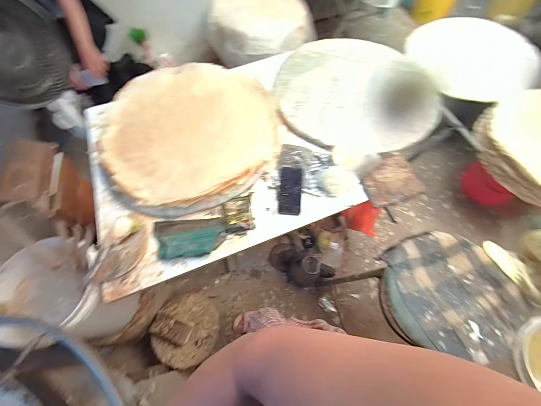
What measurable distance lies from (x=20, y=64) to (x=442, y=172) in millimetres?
2130

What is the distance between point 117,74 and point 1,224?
50.12 inches

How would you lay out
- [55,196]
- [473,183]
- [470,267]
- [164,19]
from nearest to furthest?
[470,267] → [55,196] → [473,183] → [164,19]

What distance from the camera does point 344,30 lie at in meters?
2.09

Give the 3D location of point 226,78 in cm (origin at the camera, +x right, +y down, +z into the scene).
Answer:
(-18.2, -50.8, 104.2)

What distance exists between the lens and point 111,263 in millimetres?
715

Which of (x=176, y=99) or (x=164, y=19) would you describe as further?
(x=164, y=19)

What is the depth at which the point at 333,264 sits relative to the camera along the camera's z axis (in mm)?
1352

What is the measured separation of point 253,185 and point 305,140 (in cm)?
26.0

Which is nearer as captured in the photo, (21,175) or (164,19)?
(21,175)

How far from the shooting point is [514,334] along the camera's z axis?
0.65 meters

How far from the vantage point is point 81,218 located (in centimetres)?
130.4

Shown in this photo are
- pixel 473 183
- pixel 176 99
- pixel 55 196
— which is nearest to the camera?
pixel 176 99

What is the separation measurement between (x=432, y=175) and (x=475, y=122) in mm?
386

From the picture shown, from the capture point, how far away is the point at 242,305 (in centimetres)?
130.5

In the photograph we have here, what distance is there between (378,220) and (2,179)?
1759mm

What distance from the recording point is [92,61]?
1281 mm

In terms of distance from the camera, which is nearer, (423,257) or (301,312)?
(423,257)

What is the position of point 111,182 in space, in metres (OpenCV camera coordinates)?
(-0.506, -0.066, 0.814)

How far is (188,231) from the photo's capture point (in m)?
0.75

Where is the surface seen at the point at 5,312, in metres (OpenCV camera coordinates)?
(-0.729, 0.301, 0.700)

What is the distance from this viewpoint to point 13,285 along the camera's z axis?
745 millimetres

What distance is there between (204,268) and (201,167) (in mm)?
736
